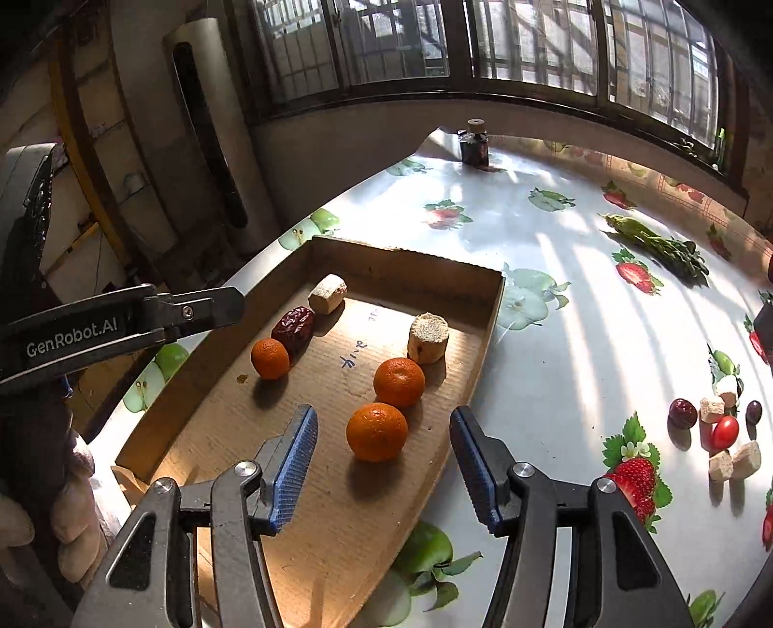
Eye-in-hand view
Would it be incorrect to say the tangerine at <377, 428> sits farther from the lens than the small date at <293, 330>?
=> yes
With y measured upward from the image's bottom edge, is the y of the tangerine at <377, 428> less than the y of the small date at <293, 330>?
=> yes
